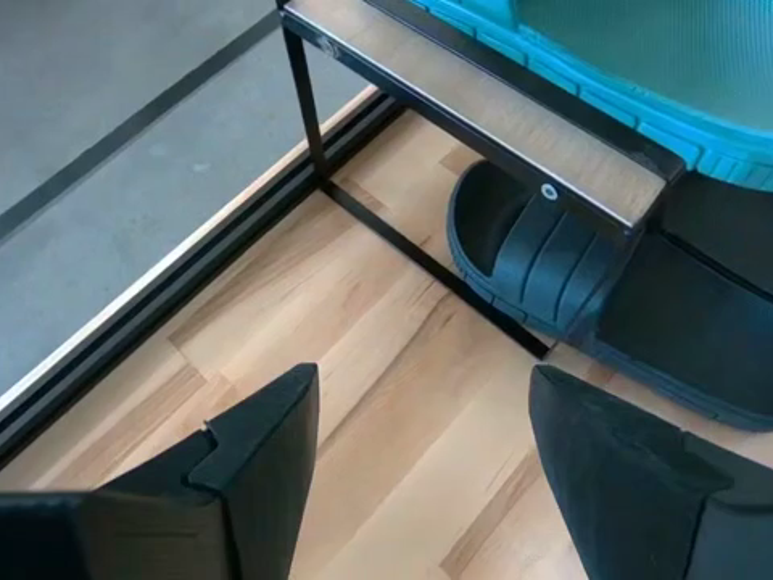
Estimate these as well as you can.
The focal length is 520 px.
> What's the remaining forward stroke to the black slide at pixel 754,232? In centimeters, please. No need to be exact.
about 23 cm
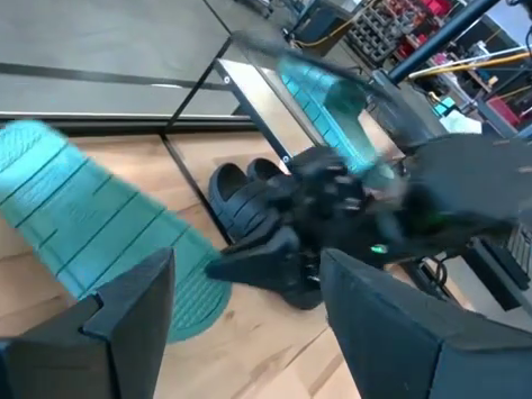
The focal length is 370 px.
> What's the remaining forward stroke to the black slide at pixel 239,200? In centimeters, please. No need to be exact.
about 38 cm
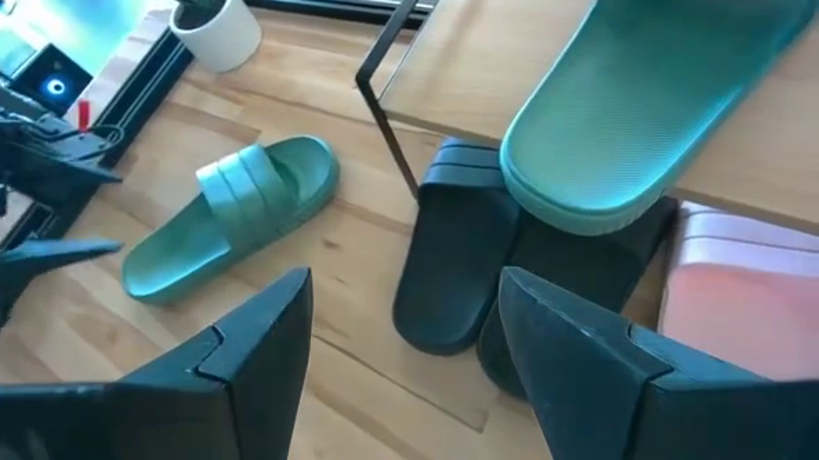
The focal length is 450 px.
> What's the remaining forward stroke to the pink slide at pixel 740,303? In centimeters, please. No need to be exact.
about 16 cm
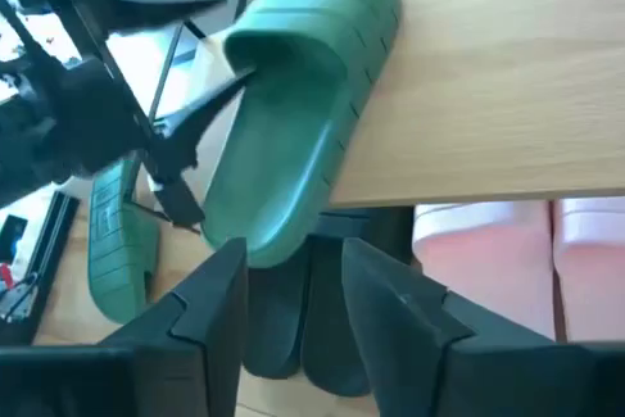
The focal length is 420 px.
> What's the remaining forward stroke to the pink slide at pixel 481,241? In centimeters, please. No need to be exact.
about 18 cm
